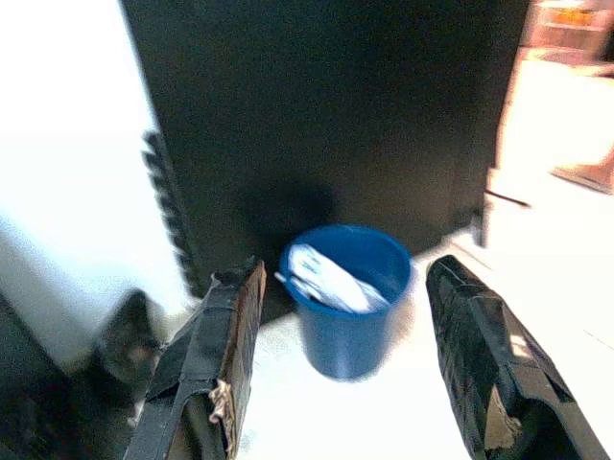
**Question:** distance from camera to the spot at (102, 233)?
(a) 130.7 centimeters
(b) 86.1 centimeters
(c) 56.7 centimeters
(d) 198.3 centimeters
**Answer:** (b)

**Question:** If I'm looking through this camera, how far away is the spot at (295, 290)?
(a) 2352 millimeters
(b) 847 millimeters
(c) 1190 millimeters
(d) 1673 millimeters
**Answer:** (b)

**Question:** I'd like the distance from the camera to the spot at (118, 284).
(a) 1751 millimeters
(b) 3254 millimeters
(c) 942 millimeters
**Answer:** (c)

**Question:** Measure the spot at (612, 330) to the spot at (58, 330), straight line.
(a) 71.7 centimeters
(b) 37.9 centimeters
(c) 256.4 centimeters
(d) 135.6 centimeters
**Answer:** (d)

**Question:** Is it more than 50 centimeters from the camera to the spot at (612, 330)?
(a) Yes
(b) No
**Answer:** (a)

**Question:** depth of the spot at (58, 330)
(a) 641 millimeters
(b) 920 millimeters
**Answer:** (b)

